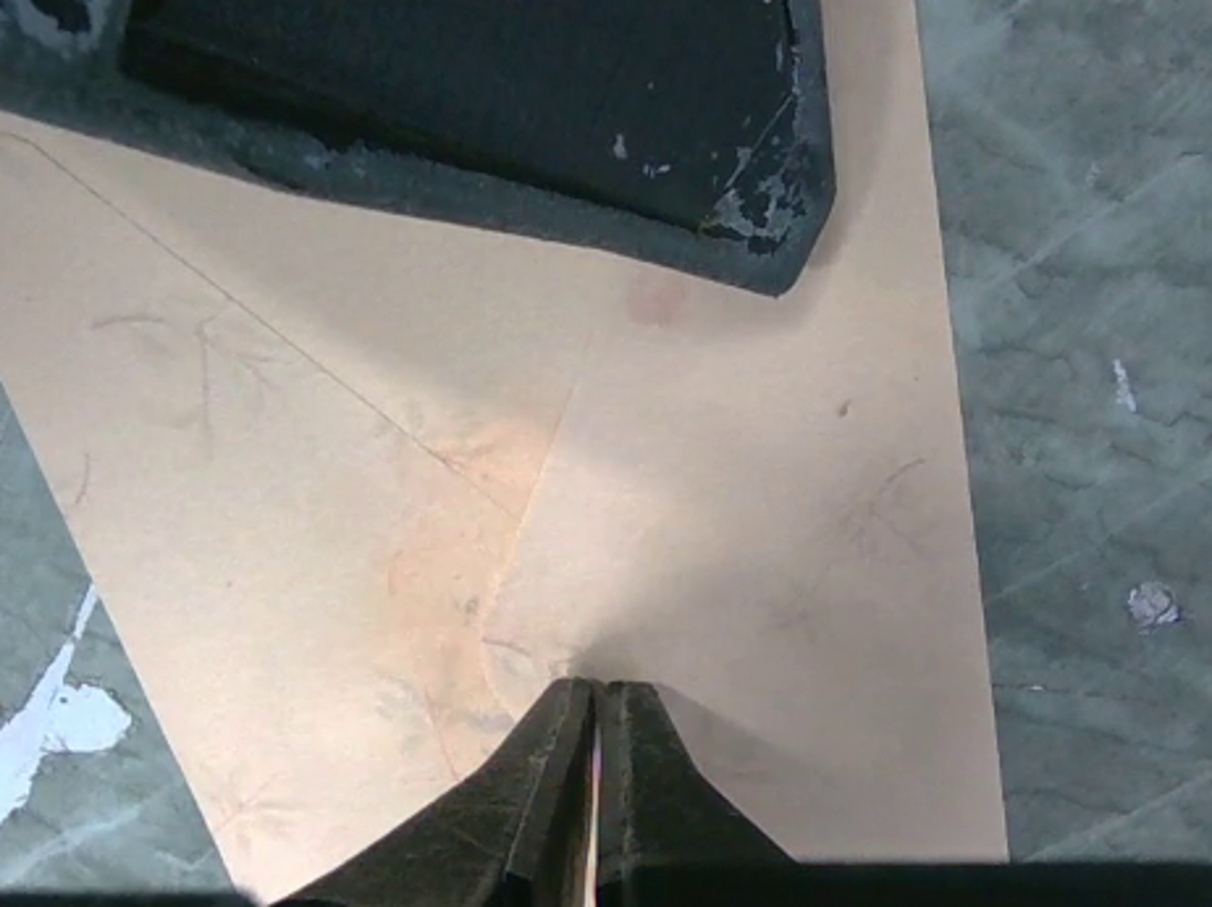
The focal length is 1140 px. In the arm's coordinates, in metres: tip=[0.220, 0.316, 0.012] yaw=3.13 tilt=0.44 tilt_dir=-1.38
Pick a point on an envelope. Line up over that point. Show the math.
Envelope: pixel (457, 465)
Where the gripper would land: (605, 688)
Offset right in the image: about -0.017 m
Offset up in the image: about 0.032 m
Image right, in the arm's axes = (cos(yaw), sin(yaw)) = (cos(3.13), sin(3.13)) = (-1.000, 0.012)
Image up, in the arm's axes = (-sin(yaw), cos(yaw)) = (-0.012, -1.000)
Move = offset right * image right + offset up * image up = -0.017 * (-1.000, 0.012) + 0.032 * (-0.012, -1.000) = (0.017, -0.032) m
Target = tip + move = (0.220, 0.316) + (0.017, -0.032) = (0.237, 0.284) m
Length of the move = sqrt(0.017^2 + (-0.032)^2) = 0.036 m
Already lined up (within 0.02 m)? 0.036 >= 0.02, so no
